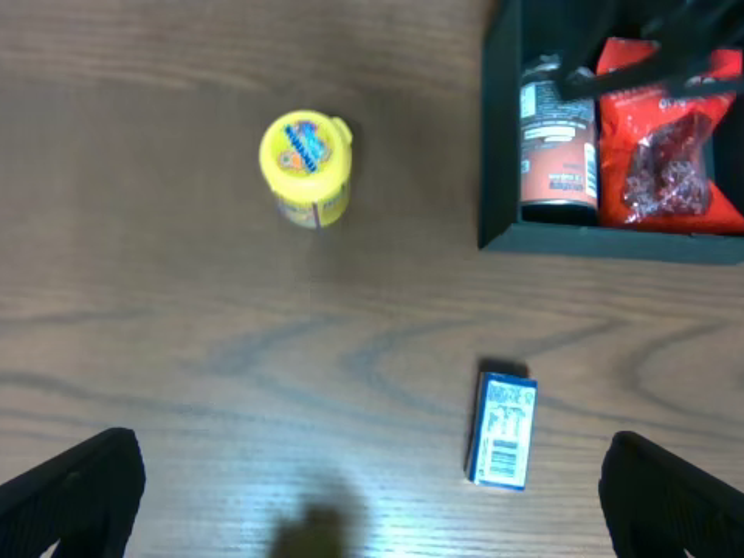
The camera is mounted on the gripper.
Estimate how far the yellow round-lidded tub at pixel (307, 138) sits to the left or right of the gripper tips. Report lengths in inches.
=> 1.4 in left
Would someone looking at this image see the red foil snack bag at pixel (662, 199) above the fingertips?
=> yes
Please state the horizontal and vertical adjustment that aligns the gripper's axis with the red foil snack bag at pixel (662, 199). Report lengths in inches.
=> 8.4 in right / 1.4 in down
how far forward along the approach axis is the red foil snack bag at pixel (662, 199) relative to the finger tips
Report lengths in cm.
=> 27.9 cm
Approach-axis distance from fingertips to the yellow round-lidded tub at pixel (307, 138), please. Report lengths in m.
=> 0.238 m
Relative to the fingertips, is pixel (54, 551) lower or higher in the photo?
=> lower
